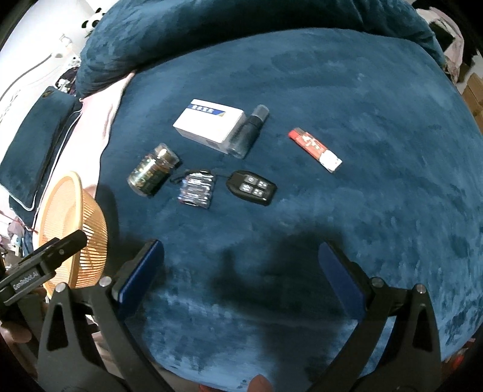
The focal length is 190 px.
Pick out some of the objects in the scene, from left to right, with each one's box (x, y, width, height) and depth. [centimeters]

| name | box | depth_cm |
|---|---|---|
| glass jar | [127, 143, 52, 53] | 26.0 |
| white box | [173, 99, 73, 55] | 26.1 |
| battery pack | [178, 171, 38, 38] | 25.5 |
| black key fob | [226, 170, 51, 36] | 23.0 |

